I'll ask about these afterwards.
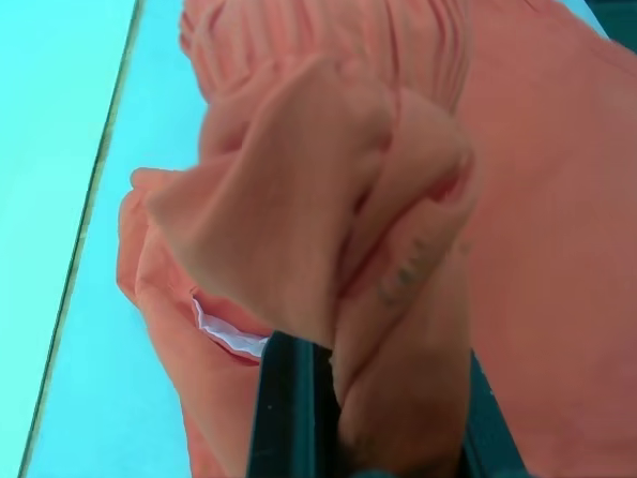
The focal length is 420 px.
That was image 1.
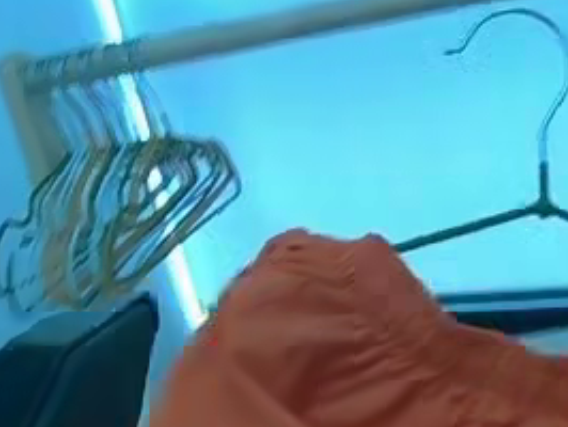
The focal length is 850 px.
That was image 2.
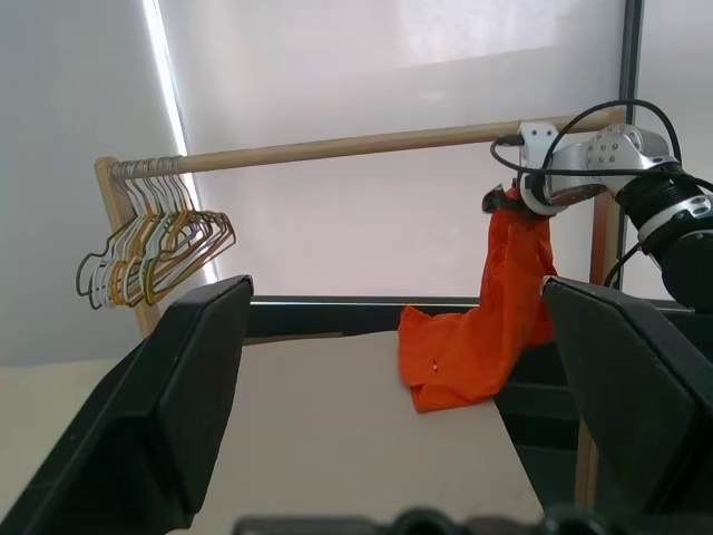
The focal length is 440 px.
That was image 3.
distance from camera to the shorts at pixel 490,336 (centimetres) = 61.6
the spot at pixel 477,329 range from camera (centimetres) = 63.9
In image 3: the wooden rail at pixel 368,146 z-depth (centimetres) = 70.3
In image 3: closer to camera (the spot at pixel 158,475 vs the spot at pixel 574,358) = spot at pixel 158,475
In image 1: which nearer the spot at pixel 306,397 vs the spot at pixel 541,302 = spot at pixel 306,397
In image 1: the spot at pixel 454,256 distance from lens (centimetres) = 6.2
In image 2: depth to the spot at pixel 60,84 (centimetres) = 80.3
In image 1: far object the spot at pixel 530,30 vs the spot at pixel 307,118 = spot at pixel 530,30
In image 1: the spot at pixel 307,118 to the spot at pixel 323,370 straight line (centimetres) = 3.8
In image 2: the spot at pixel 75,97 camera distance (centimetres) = 81.0
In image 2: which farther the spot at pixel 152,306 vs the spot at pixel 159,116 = spot at pixel 159,116
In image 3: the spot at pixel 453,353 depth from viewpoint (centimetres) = 62.8
